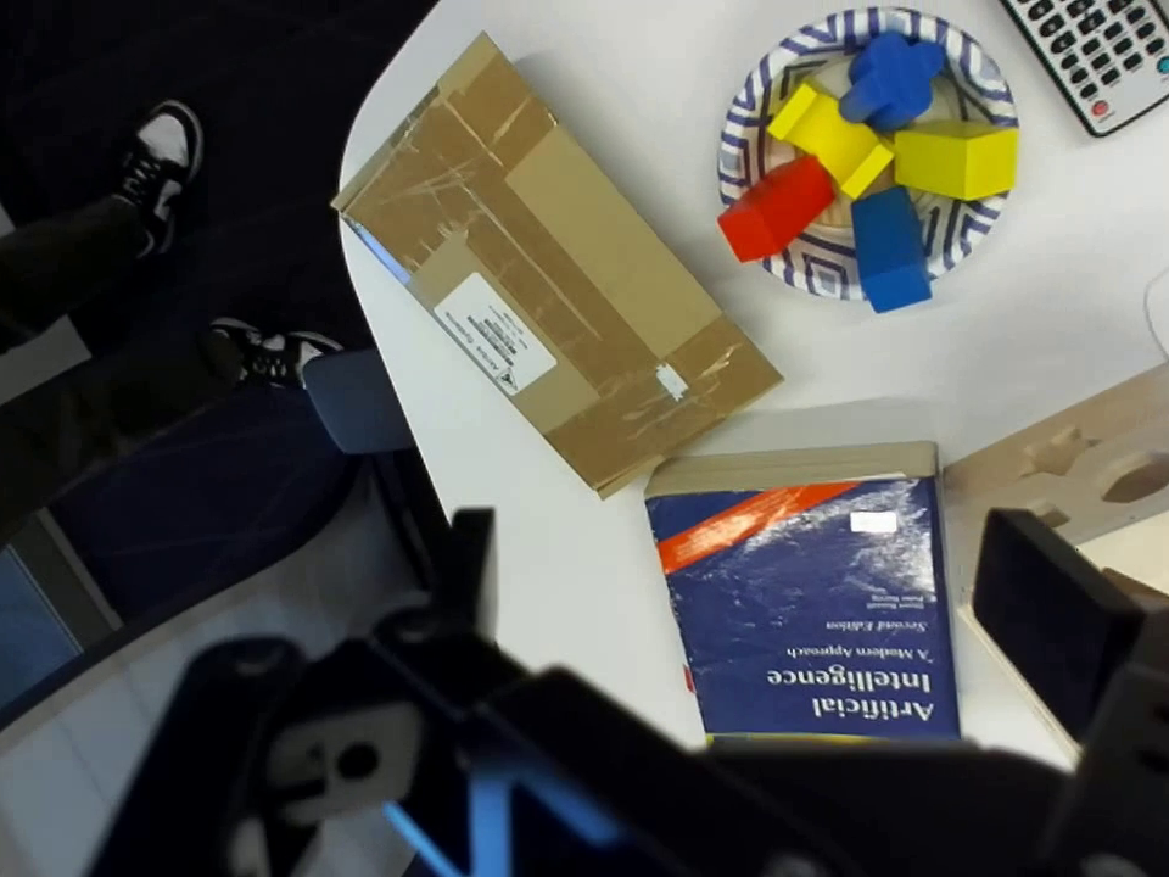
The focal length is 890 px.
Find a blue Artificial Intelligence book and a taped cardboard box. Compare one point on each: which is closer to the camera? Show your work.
Blue Artificial Intelligence book: at (815, 609), depth ~ 62.1 cm
Taped cardboard box: at (559, 268), depth ~ 52.8 cm
Depths: 52.8 < 62.1
Closer to the camera: taped cardboard box
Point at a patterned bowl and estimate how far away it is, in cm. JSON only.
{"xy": [742, 146], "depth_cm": 48.8}
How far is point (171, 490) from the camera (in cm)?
204.0
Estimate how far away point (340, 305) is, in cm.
161.4
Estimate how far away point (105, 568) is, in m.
2.278
